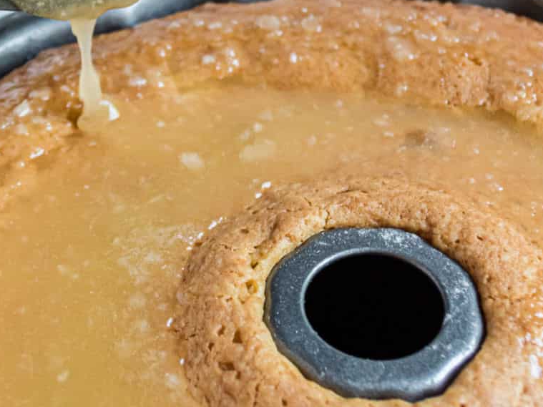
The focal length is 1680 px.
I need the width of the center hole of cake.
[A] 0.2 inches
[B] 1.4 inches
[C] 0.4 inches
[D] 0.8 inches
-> B
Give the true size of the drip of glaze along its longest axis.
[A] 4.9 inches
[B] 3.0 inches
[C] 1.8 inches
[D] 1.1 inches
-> D
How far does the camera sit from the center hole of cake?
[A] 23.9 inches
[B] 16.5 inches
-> B
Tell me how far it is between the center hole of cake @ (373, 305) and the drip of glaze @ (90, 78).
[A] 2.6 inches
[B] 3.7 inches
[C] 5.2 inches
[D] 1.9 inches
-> B
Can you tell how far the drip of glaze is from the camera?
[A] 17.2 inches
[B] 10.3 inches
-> A
